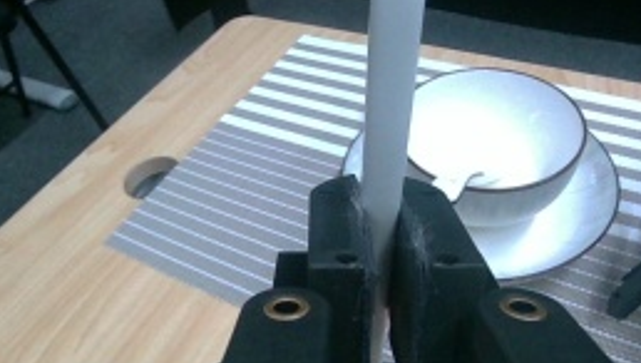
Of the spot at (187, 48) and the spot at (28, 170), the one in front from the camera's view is the spot at (28, 170).
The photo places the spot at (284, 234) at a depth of 38.6 cm.
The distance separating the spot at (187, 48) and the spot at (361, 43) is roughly 133.3 cm.
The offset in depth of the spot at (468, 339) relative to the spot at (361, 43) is -47.1 cm.
